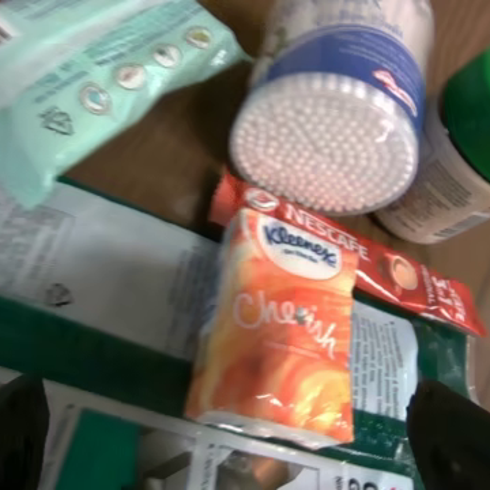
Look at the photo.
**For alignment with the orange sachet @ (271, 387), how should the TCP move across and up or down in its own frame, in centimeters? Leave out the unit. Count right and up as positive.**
1.2, -2.5

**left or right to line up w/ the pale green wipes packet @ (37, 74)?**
left

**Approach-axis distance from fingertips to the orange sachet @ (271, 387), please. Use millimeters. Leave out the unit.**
30

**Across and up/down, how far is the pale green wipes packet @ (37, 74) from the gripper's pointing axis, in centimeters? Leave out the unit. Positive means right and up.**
-7.1, 5.8

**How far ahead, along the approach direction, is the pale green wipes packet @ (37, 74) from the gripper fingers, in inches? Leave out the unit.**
4.0

